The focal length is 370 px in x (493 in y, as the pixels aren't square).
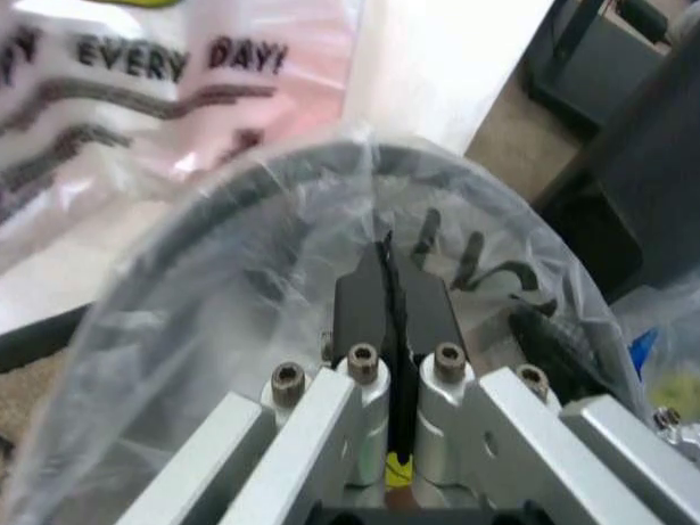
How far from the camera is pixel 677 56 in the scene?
0.526 meters

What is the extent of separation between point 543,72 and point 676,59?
15.93 inches

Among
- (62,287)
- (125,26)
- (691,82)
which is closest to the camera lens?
(125,26)

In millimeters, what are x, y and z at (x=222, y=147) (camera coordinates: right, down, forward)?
(-103, -70, 301)

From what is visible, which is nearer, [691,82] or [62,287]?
[62,287]

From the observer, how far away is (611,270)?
0.589 meters

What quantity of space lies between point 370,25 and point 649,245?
0.497 metres

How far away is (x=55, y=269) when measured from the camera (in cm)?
34.7

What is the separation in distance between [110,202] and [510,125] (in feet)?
2.799

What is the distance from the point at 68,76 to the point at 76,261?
6.90 inches

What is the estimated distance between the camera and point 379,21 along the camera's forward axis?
34.3cm

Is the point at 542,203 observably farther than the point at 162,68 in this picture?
Yes

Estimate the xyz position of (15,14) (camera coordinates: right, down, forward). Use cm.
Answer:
(-17.7, -9.8, 19.6)

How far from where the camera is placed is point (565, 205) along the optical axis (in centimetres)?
64.3

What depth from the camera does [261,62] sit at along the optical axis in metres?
0.261

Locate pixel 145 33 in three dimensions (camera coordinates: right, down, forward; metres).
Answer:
(-0.123, -0.103, 0.222)

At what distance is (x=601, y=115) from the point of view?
3.017 feet

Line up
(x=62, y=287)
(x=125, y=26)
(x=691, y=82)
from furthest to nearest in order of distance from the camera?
(x=691, y=82), (x=62, y=287), (x=125, y=26)

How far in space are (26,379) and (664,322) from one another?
78.3 cm

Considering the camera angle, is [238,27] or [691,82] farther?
[691,82]

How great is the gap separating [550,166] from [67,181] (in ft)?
3.026

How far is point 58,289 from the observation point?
0.368 metres

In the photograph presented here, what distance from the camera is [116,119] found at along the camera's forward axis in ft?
0.846
